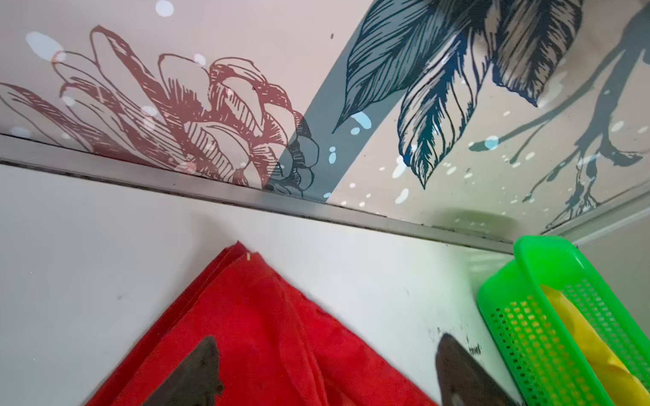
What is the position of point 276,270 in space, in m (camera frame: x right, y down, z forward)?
(-0.045, 0.058, 0.271)

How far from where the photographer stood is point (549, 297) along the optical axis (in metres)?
0.395

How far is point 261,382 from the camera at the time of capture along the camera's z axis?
215 millimetres

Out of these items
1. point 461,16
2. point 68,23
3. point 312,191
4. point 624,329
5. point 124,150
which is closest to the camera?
point 68,23

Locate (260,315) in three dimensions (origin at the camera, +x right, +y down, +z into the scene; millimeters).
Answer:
(-50, 81, 229)

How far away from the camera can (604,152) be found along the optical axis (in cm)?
43.4

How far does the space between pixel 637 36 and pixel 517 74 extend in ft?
0.393

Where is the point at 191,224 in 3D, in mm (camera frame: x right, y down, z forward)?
(-115, 16, 248)

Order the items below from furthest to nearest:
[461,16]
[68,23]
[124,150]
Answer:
[124,150] → [461,16] → [68,23]

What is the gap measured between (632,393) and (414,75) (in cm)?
37.9

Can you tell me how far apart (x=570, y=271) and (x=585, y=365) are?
9.43 inches

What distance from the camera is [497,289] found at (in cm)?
39.1

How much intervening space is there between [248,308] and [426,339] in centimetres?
21.5

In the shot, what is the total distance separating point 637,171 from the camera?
492 mm

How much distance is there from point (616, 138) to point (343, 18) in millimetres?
459

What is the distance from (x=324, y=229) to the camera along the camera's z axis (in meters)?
0.332

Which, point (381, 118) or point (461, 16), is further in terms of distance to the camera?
point (381, 118)

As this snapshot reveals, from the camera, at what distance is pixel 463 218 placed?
51.9cm

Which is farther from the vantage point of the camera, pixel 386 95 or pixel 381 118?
pixel 381 118

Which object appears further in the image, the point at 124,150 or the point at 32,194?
the point at 124,150

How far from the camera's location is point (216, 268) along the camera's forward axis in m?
0.229

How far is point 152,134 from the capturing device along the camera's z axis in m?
0.254

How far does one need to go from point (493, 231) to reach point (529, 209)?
7.6cm
